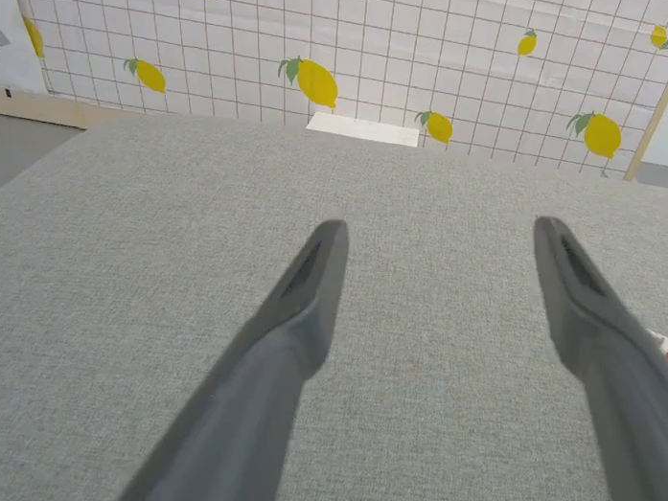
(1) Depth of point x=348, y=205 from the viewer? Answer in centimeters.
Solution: 35.4 centimeters
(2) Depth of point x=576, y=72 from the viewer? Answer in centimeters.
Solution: 79.6 centimeters
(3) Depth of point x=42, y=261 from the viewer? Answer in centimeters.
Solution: 31.3 centimeters
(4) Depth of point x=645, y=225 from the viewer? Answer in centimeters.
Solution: 35.0 centimeters
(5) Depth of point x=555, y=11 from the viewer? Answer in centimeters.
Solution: 73.9 centimeters
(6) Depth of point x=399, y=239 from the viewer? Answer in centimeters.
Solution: 32.1 centimeters
